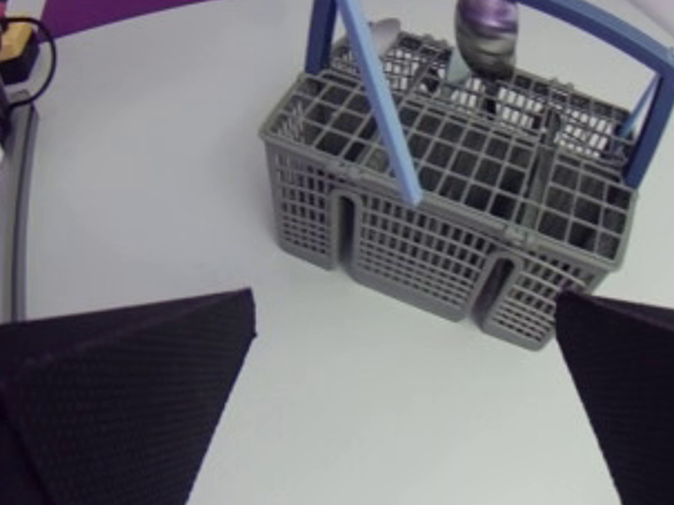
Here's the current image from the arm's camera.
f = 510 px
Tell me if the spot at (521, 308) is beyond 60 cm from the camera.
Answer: no
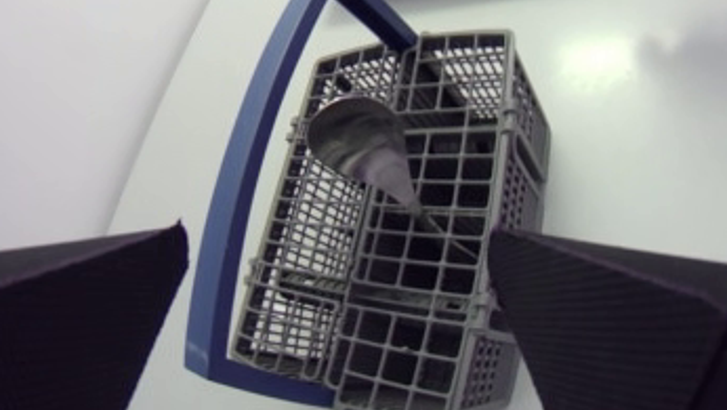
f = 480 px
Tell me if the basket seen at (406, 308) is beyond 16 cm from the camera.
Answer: yes
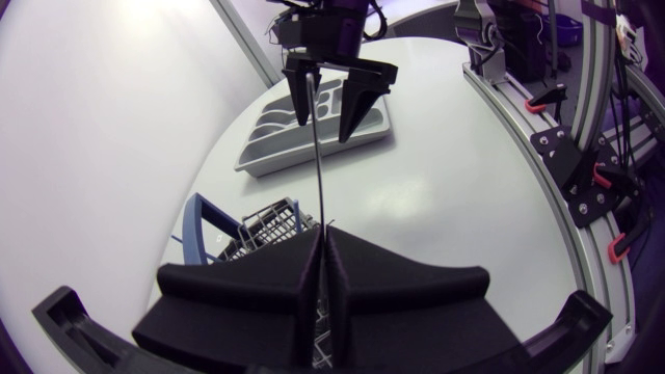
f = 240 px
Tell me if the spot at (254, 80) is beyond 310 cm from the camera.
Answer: no
